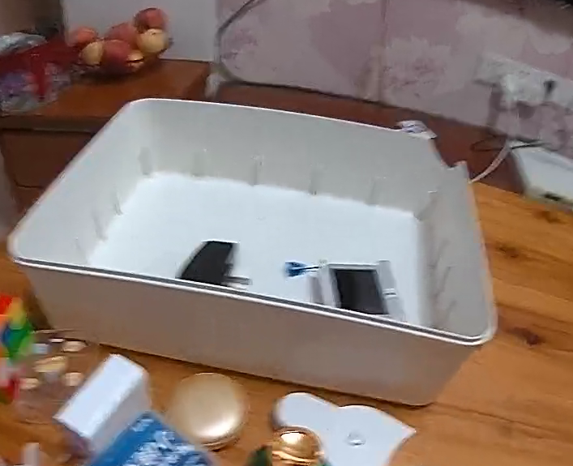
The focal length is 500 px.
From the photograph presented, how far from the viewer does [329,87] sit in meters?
1.440

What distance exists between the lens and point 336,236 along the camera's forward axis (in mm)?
461

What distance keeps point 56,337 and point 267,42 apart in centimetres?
124.8

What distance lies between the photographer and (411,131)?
4.194 ft

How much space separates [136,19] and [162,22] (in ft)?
0.227

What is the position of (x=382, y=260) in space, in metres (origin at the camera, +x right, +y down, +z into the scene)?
(0.085, 0.023, 0.442)

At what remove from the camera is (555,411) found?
1.095 feet

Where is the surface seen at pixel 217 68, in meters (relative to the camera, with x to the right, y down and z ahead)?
(-0.192, -0.497, 1.431)

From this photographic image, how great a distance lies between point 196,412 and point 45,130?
99.1 centimetres

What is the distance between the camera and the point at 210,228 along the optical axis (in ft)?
1.486

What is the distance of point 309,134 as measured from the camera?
1.539 ft

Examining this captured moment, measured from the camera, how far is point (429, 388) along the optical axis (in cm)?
30.5

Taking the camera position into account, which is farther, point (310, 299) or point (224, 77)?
point (224, 77)

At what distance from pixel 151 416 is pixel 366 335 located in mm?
133

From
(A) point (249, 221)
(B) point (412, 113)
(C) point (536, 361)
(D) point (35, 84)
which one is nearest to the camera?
(C) point (536, 361)

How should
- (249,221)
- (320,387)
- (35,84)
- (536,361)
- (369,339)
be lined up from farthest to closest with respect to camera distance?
(35,84) > (249,221) > (536,361) > (320,387) > (369,339)

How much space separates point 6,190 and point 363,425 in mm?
1734

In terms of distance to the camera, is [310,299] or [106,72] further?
[106,72]

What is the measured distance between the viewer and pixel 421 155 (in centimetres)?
46.1

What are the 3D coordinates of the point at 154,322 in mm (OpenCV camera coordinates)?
(-84, 55, 307)

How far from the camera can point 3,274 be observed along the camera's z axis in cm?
39.3

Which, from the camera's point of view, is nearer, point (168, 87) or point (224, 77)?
point (168, 87)

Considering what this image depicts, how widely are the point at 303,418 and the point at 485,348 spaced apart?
0.174 metres
